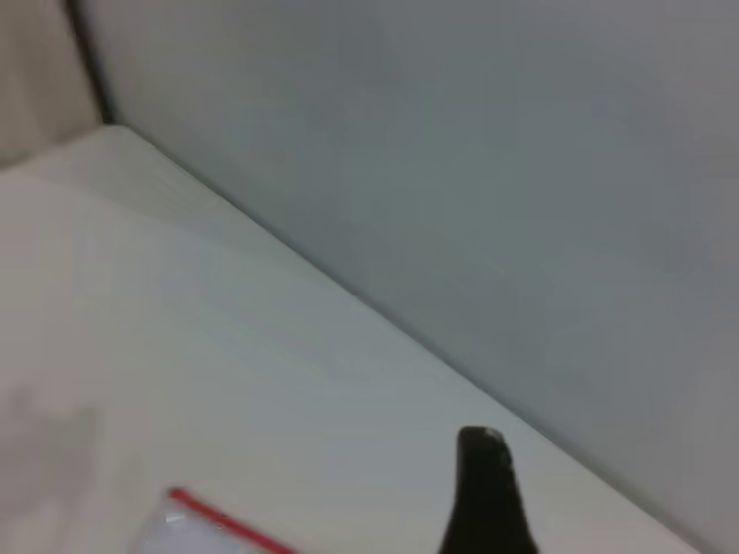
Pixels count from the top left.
Depth order question: does point (703,135) come after point (492,414) going away from the camera?
[1] No
[2] Yes
Answer: [1]
Depth order question: does point (191,503) come after point (241,360) going away from the camera?
[1] No
[2] Yes
Answer: [1]
Depth order question: does point (366,188) come after point (16,55) going away from the camera?
[1] No
[2] Yes
Answer: [1]
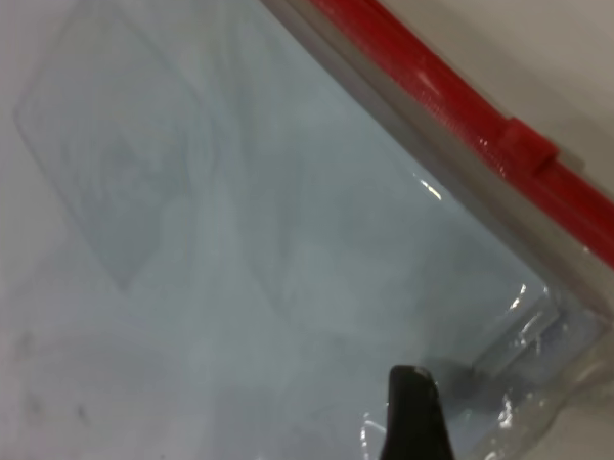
Depth order question: does point (67,41) come after point (471,9) going away from the camera?
[1] No
[2] Yes
Answer: [2]
Depth order question: does point (64,242) come after point (253,123) going away from the camera?
[1] Yes
[2] No
Answer: [1]
Depth order question: does point (325,214) come after point (526,222) going away from the camera?
[1] Yes
[2] No
Answer: [1]
